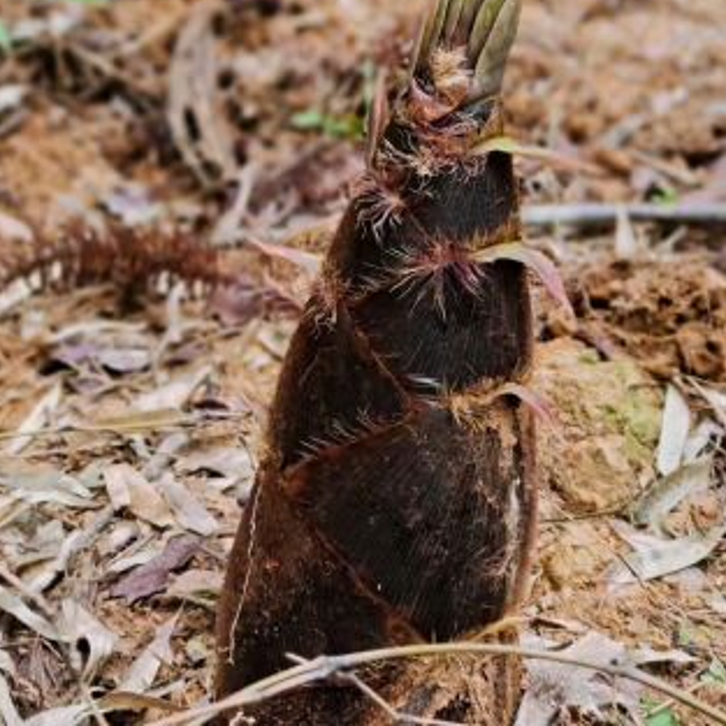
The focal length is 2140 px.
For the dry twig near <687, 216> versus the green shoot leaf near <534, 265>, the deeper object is the dry twig.
